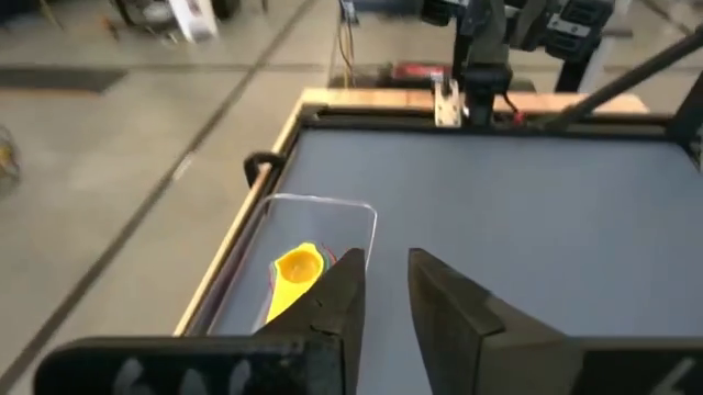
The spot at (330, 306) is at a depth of 69 mm.
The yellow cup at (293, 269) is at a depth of 426 mm.
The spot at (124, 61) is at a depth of 3431 mm.
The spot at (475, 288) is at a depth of 77 mm.
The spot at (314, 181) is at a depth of 647 mm.
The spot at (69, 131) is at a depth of 2562 mm.
